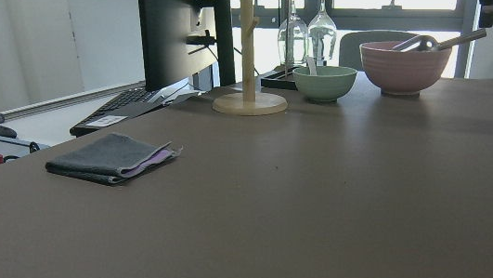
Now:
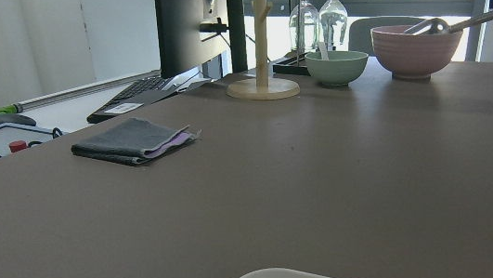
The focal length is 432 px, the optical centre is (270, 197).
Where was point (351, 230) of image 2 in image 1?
[334, 260]
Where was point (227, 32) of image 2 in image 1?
[214, 44]
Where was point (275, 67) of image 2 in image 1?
[263, 81]
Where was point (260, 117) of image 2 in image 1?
[245, 134]
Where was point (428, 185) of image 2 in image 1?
[415, 210]
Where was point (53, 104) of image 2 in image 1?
[37, 114]
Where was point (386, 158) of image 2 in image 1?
[373, 180]
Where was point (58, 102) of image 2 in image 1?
[42, 113]
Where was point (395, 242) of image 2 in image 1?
[380, 274]
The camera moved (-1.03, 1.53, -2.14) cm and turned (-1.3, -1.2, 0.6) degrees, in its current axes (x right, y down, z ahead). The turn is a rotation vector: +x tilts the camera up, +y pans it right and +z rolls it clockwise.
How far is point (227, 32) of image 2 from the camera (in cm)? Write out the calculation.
Same point in image 1: (214, 44)
Lens distortion: small
Without the rotation = (214, 44) rotated by (1.3, 1.2, -0.6) degrees = (221, 34)
Shift in x = 221 − 227 = -6 px, too small to triangulate
Depth by eye ≈ 113.6 cm
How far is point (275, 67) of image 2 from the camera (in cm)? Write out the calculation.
Same point in image 1: (263, 81)
Lens distortion: small
Without the rotation = (263, 81) rotated by (1.3, 1.2, -0.6) degrees = (271, 70)
Shift in x = 271 − 275 = -4 px, too small to triangulate
Depth by eye ≈ 106.0 cm
